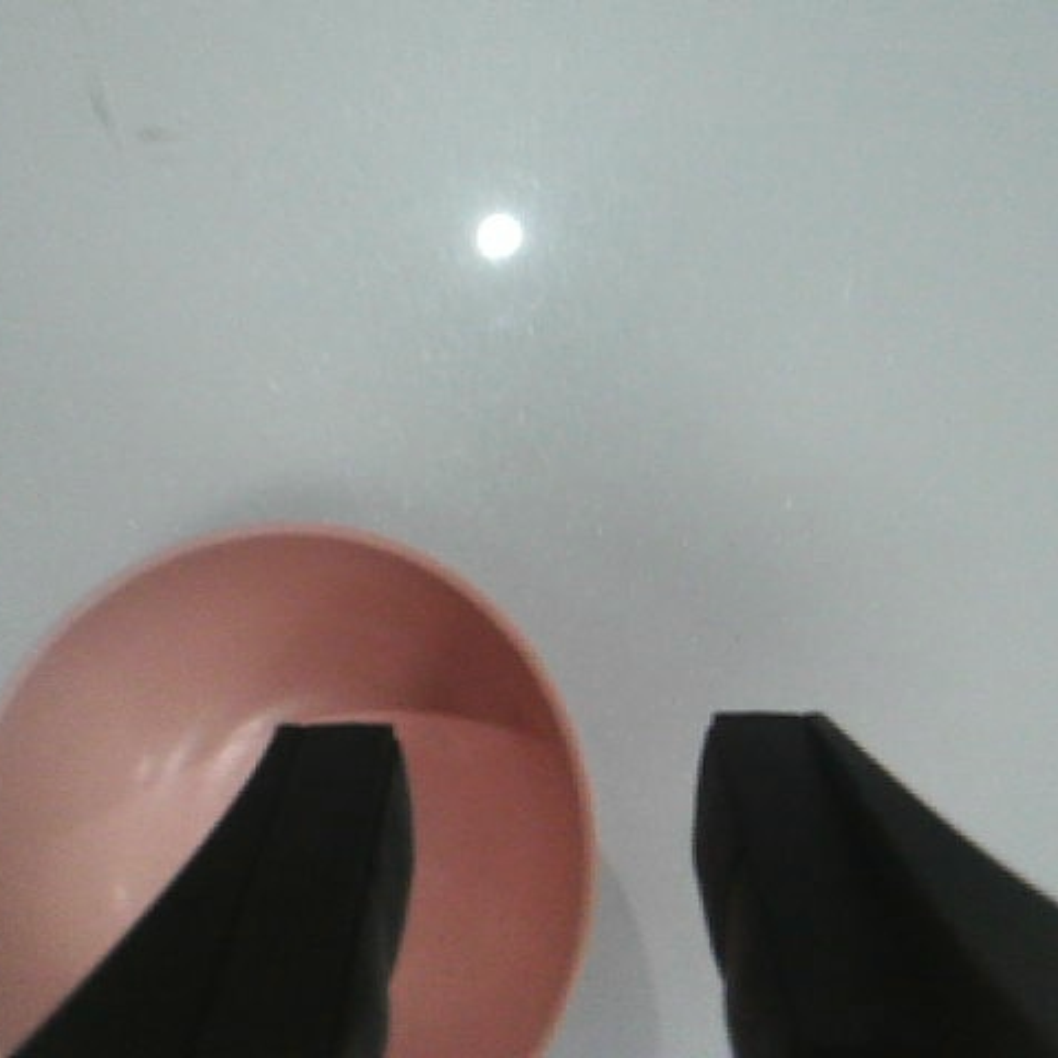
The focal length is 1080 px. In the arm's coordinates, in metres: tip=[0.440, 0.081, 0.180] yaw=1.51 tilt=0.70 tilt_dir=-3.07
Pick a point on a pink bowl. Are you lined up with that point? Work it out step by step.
Pink bowl: at (126, 737)
Where the gripper would land, going straight down: (626, 847)
Offset right in the image ≈ -0.111 m
Offset up in the image ≈ 0.025 m
Image right, in the arm's axes = (cos(yaw), sin(yaw)) = (cos(1.51), sin(1.51)) = (0.061, 0.998)
Image up, in the arm's axes = (-sin(yaw), cos(yaw)) = (-0.998, 0.061)
Move = offset right × image right + offset up × image up = -0.111 × (0.061, 0.998) + 0.025 × (-0.998, 0.061) = (-0.032, -0.109) m
New position = tip + move = (0.440, 0.081) + (-0.032, -0.109) = (0.408, -0.028) m
Length of the move = √((-0.032)² + (-0.109)²) = 0.114 m
Lined up (within 0.02 m)? 0.114 ≥ 0.02, so no
